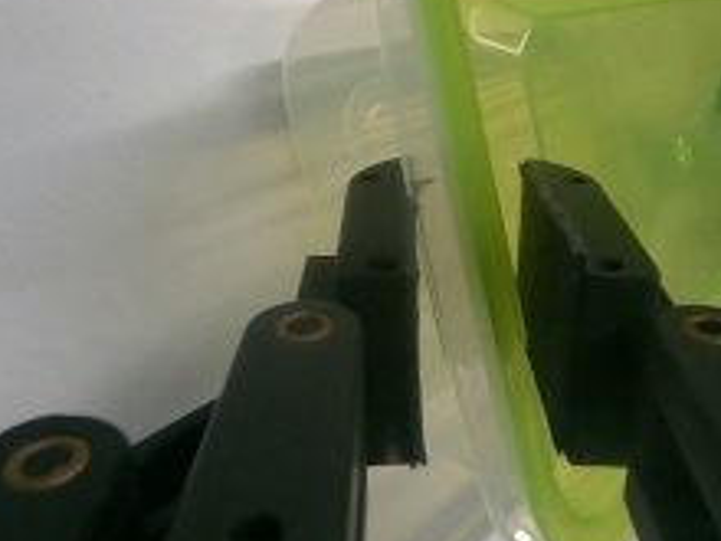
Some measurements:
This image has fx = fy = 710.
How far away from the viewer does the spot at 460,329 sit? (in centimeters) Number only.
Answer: 10.5
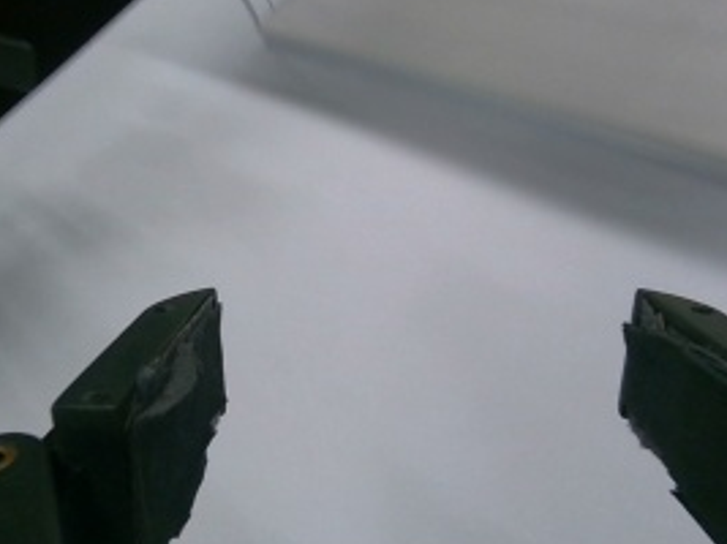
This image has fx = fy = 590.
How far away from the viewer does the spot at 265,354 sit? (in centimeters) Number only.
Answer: 29.0
